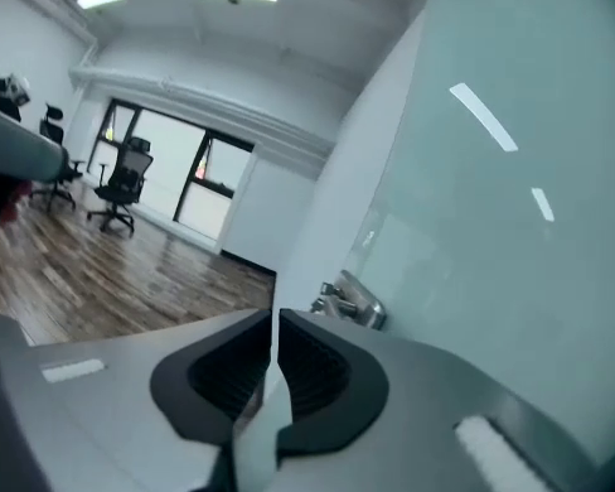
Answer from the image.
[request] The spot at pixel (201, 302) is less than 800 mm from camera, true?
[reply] no
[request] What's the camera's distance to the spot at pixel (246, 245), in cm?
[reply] ~268.8 cm
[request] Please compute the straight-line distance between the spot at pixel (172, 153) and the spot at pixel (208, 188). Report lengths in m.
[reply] ~0.923 m
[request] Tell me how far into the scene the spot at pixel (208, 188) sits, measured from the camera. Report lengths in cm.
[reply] ~265.3 cm
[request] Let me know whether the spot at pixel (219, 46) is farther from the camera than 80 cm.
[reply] yes
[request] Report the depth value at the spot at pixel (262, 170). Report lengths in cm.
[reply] ~248.9 cm
